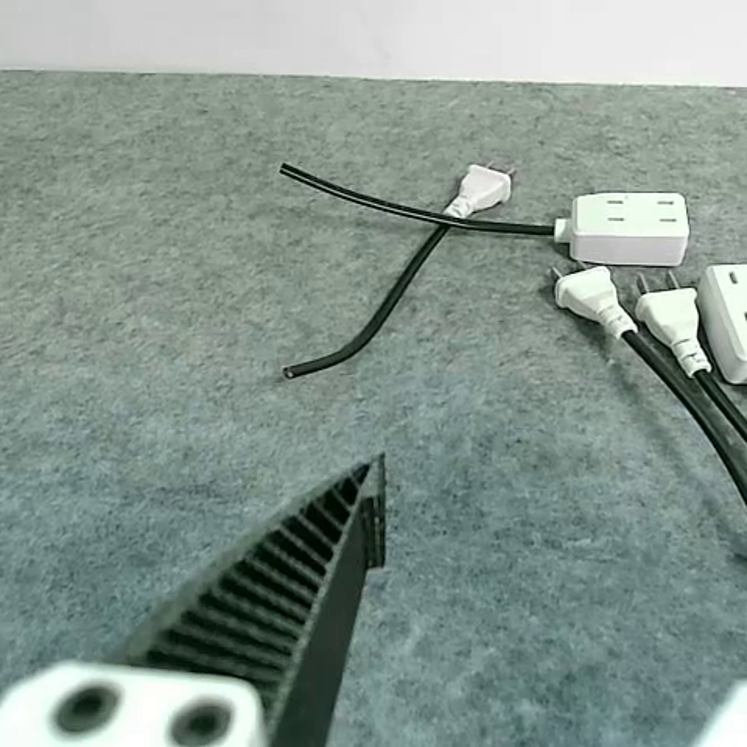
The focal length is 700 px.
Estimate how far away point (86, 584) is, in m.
0.225
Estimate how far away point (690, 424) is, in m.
0.267
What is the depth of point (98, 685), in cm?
7.4
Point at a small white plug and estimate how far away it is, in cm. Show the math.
Location: (589, 291)
Opposite edges: (570, 311), (615, 289)
Size in pixels = √((615 - 570)² + (311 - 289)²) = 50 px
Physical size ≈ 2.0 cm
Distance = focal length · physical size / size in pixels = 700 · 2.0 / 50 = 28.0 cm
